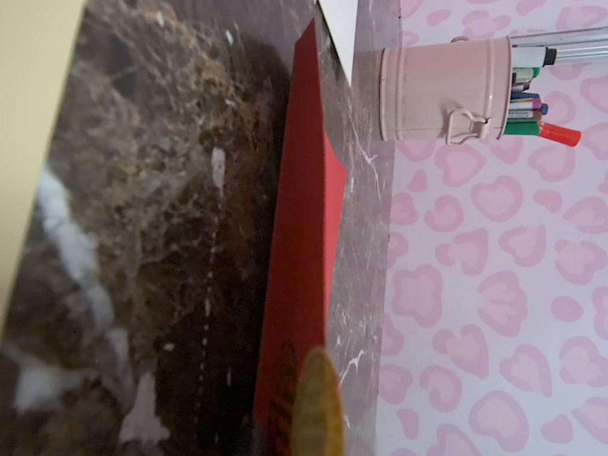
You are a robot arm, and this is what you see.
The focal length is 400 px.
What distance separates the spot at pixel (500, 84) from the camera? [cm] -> approximately 36.3 cm
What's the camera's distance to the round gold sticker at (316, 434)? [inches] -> approximately 2.8 in
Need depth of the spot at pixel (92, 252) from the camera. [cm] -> approximately 6.4 cm
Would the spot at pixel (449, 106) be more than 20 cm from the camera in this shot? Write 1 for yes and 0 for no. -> 1
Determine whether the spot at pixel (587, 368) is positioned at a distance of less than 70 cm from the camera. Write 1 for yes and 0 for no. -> 1
